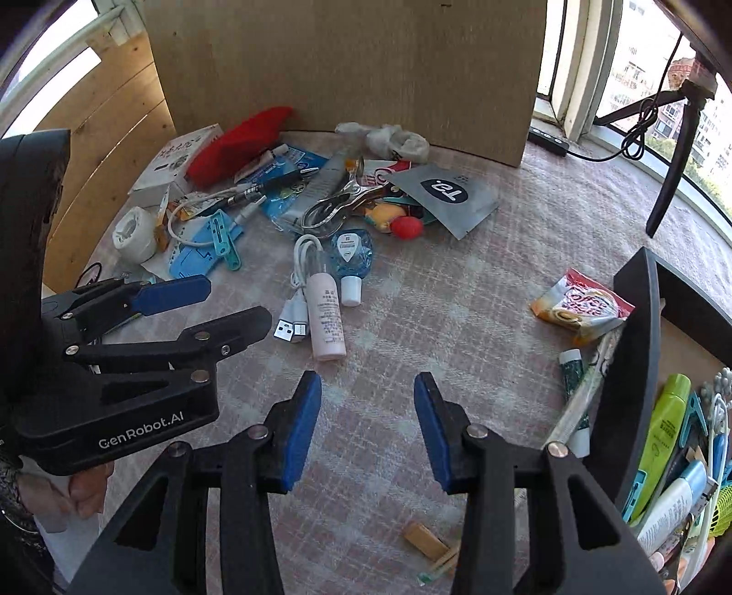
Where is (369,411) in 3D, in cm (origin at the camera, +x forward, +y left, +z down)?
(16.0, -0.2, 6.4)

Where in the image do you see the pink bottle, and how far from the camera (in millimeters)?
[326, 315], 167 millimeters

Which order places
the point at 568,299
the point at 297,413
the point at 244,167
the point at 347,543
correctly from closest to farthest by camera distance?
the point at 297,413 < the point at 347,543 < the point at 568,299 < the point at 244,167

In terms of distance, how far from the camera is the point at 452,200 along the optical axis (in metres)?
0.18

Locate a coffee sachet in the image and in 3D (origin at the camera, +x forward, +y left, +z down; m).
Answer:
[583, 309], at (0.144, -0.142, 0.003)

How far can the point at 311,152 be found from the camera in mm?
256

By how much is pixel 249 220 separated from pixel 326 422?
0.619ft

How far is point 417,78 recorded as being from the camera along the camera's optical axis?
19.0 centimetres

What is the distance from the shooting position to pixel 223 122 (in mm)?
310

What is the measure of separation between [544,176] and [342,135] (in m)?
0.20

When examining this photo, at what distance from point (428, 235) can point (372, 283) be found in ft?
0.19

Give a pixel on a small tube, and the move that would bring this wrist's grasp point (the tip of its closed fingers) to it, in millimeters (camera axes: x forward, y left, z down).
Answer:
(571, 371), offset (8, -126, 5)

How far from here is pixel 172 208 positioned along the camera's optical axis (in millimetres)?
227

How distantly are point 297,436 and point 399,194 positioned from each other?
184 millimetres

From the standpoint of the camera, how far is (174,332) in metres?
0.20

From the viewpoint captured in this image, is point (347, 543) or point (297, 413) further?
point (347, 543)

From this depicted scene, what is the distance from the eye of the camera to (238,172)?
0.27 meters

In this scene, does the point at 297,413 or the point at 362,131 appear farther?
the point at 362,131

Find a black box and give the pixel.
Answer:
[641, 347]

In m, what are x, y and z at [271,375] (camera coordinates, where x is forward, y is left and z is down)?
(0.178, 0.064, 0.047)

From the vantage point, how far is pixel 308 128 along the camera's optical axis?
0.926 feet
